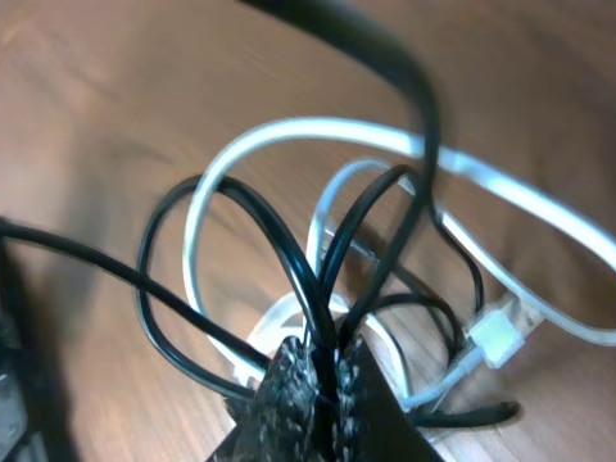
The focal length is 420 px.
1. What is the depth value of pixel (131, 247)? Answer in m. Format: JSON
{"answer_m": 0.336}
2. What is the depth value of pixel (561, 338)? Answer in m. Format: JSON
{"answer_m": 0.167}
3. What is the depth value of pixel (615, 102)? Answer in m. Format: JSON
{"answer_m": 0.182}
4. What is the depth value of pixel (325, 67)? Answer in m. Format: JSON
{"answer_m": 0.281}
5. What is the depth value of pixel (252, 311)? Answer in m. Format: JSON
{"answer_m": 0.253}
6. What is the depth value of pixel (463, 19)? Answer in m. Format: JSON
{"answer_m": 0.235}
